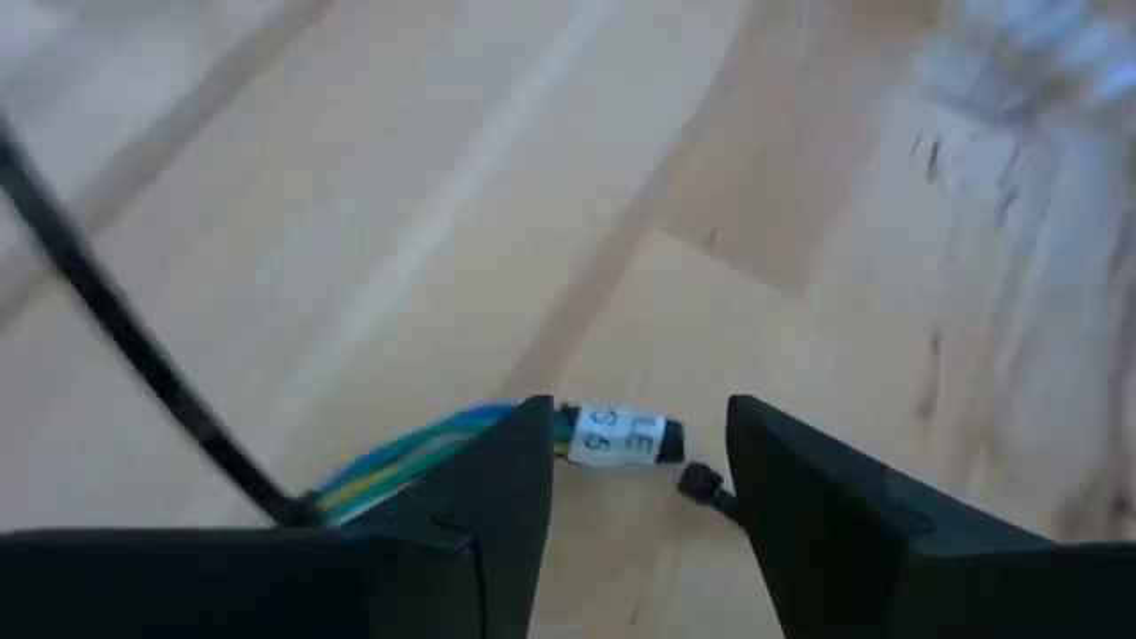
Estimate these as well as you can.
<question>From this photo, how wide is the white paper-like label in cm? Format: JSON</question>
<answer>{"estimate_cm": 1.2}</answer>
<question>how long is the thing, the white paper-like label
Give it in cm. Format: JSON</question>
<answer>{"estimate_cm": 1.8}</answer>
